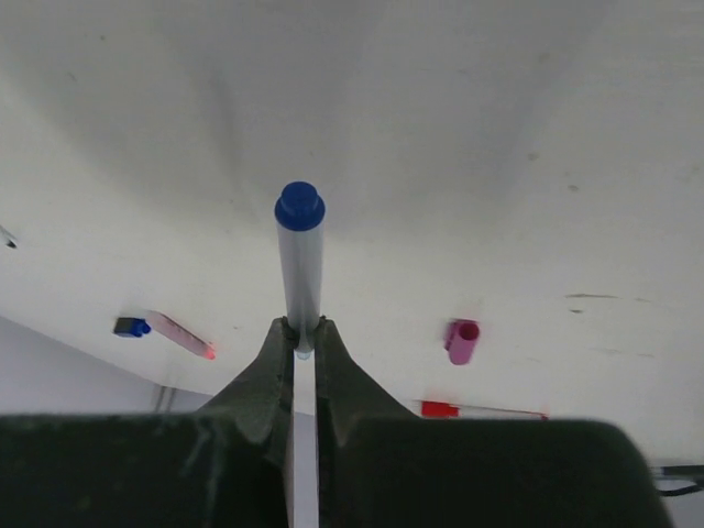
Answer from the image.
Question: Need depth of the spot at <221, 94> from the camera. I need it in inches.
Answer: I'd say 4.3 inches.

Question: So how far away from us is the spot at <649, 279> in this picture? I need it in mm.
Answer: 160 millimeters, roughly.

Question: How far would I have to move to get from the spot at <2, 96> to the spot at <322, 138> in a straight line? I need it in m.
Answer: ~0.090 meters

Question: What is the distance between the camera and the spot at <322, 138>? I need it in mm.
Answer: 120 millimeters or so.

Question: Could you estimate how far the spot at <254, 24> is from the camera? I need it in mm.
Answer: Depth: 91 millimeters.

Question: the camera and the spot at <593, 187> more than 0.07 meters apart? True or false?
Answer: true

